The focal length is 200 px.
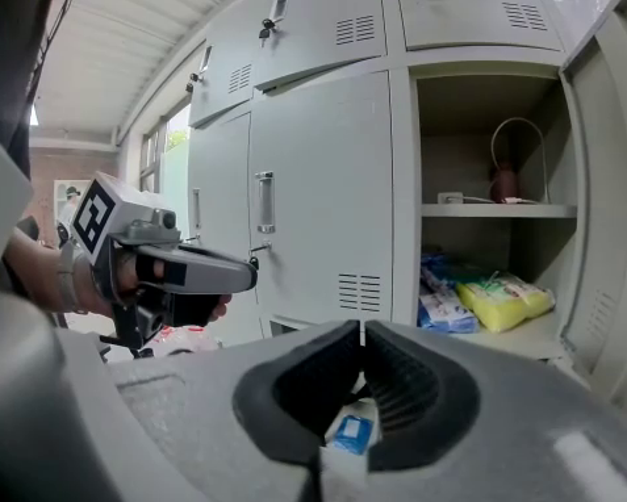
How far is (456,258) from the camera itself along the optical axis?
1.798 feet

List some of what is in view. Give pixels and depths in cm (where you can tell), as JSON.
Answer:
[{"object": "coiled cable", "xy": [517, 154]}, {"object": "yellow packet", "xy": [506, 297], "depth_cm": 24.7}, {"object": "blue packet", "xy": [442, 302], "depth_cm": 30.8}]

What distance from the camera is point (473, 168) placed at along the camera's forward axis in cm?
45.9

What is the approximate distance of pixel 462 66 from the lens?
157 mm

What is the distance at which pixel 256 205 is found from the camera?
36.9cm

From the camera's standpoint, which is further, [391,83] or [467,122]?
[467,122]

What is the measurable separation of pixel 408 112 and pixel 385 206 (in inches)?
5.62

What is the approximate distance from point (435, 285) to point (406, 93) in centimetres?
39.5

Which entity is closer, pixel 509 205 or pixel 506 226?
pixel 509 205

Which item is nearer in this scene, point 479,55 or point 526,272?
point 479,55

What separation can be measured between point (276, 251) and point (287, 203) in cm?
9.1

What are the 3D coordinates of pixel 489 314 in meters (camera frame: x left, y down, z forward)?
(-0.285, 0.119, 0.248)

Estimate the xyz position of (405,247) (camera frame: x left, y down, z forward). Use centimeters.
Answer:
(-12.9, -0.2, 26.0)

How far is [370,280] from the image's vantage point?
0.977ft

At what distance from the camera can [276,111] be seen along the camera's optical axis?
0.319 meters

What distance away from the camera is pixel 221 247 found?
49.2cm

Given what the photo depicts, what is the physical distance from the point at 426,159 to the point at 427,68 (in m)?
0.407

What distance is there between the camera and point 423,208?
0.281 meters
